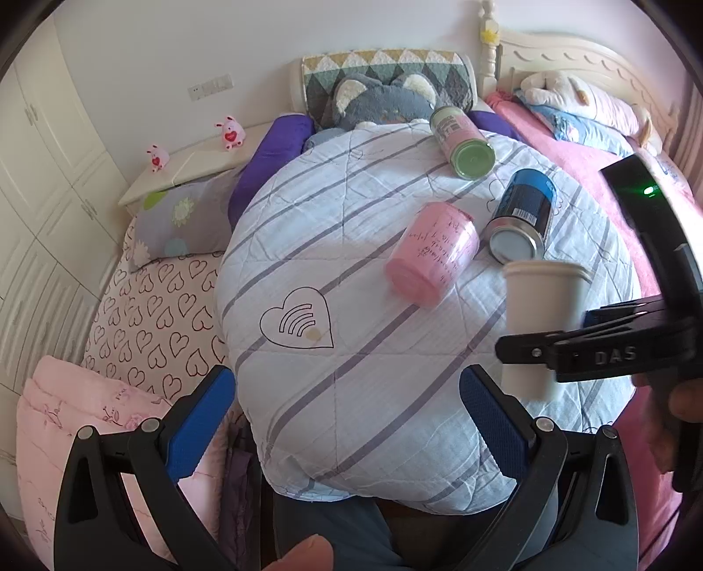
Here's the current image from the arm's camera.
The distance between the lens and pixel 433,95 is 74.1 cm.
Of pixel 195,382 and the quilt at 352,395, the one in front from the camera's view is the quilt at 352,395.
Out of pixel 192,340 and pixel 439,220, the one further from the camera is pixel 192,340.
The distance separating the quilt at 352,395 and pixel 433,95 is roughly 99.4 cm.
